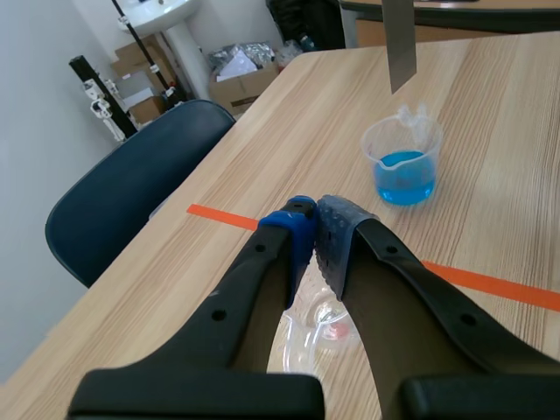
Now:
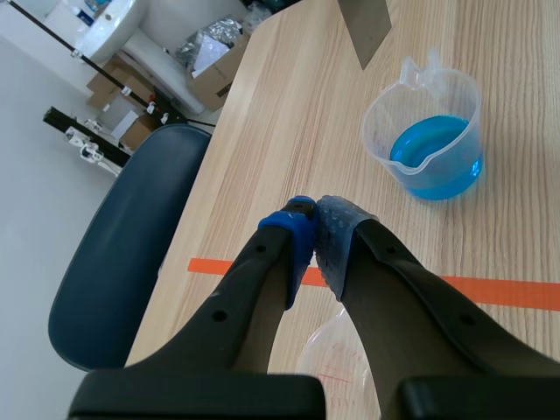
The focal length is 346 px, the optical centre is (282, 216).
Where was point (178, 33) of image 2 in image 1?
[217, 39]
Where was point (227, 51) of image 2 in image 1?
[254, 70]
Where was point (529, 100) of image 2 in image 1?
[474, 162]
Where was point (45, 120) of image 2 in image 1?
[70, 64]
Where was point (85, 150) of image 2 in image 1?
[96, 104]
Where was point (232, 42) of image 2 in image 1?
[261, 65]
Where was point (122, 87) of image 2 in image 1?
[152, 64]
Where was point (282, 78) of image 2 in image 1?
[308, 98]
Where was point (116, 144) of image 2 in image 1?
[125, 111]
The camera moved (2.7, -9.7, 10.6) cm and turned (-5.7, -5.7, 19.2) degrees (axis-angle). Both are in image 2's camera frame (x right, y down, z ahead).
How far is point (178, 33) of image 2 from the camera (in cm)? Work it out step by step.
In image 1: (217, 39)
Lens distortion: small
Corrected for the turn = (217, 39) rotated by (5.7, 5.7, -19.2) degrees = (187, 26)
Shift in x = 187 - 178 = 9 px, too small to triangulate
Depth ≈ 228.9 cm
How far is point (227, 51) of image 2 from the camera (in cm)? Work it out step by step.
In image 1: (254, 70)
Lens distortion: small
Corrected for the turn = (254, 70) rotated by (5.7, 5.7, -19.2) degrees = (233, 42)
Shift in y = 42 - 51 = -9 px, too small to triangulate
Depth ≈ 204.7 cm
